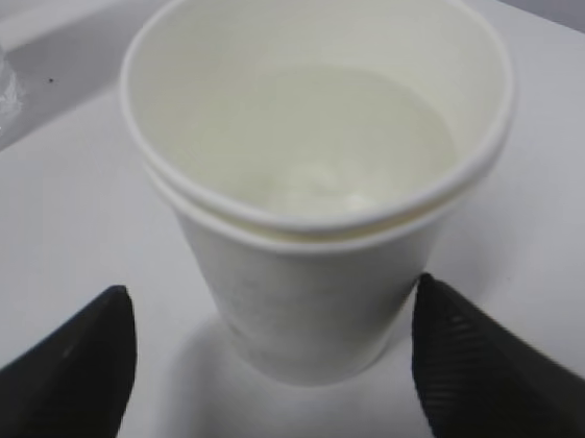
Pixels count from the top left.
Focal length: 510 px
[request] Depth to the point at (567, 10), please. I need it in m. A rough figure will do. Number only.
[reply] 0.30
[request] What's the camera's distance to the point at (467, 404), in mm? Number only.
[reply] 95
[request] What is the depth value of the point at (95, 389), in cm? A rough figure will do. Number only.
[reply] 9
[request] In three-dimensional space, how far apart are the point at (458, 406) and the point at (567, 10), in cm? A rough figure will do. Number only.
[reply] 28
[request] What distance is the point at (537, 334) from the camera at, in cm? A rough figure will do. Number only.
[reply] 15
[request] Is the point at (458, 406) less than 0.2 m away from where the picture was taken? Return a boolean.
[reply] True
